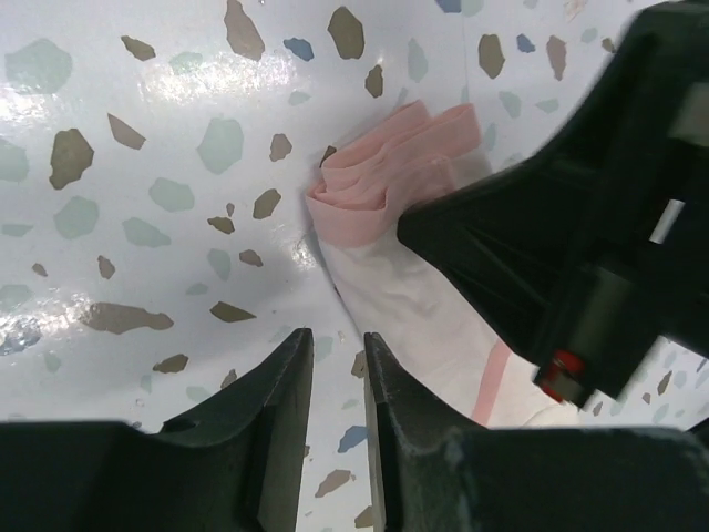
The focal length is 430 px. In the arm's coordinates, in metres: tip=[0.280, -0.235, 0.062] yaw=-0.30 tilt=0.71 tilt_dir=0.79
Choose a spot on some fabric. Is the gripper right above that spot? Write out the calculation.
Fabric: at (417, 155)
Where the gripper would land: (301, 302)
Error right in the picture ~ 0.046 m
Error up in the picture ~ 0.064 m
Picture right, in the arm's axes = (cos(yaw), sin(yaw)) = (cos(-0.30), sin(-0.30)) = (0.955, -0.296)
Picture up, in the arm's axes = (-sin(yaw), cos(yaw)) = (0.296, 0.955)
Move = error right * picture right + error up * picture up = 0.046 * (0.955, -0.296) + 0.064 * (0.296, 0.955) = (0.063, 0.048) m
Goal = tip + move = (0.280, -0.235) + (0.063, 0.048) = (0.343, -0.187) m
Length of the move = sqrt(0.063**2 + 0.048**2) = 0.079 m
Lined up (within 0.02 m)? 0.079 >= 0.02, so no
